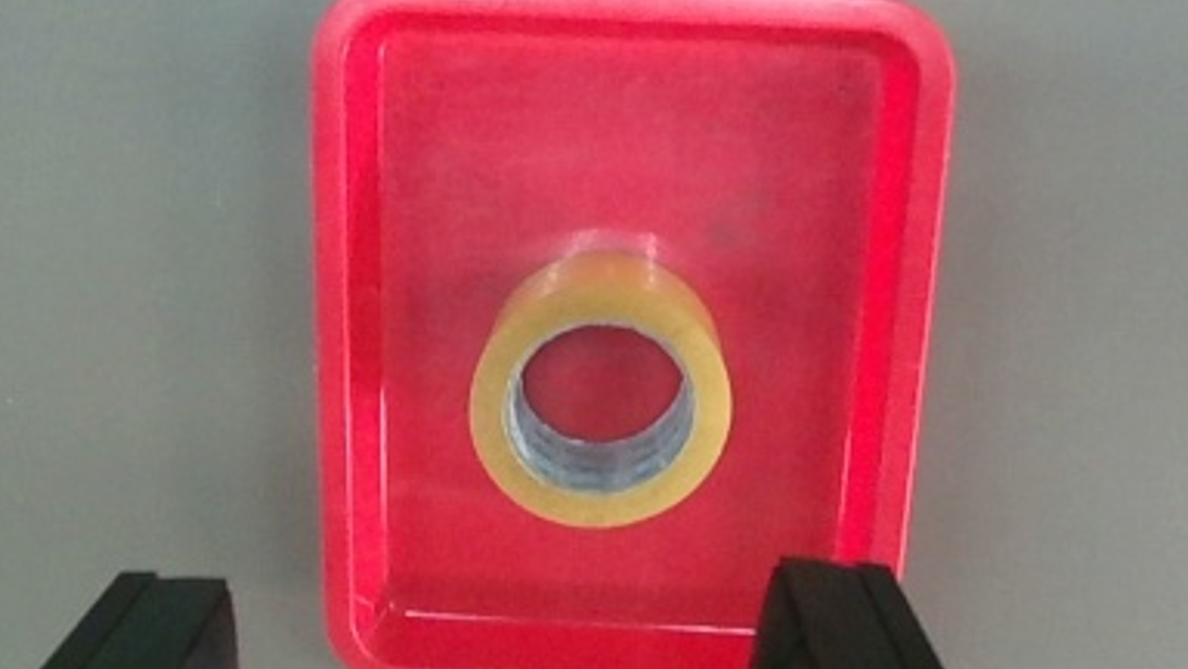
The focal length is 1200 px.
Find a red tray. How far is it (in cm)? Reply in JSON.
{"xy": [740, 137], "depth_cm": 52.7}
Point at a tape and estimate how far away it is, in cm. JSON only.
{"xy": [583, 484], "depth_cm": 52.7}
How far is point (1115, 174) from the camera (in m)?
0.524
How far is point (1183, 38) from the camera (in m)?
0.509
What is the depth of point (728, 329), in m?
0.549
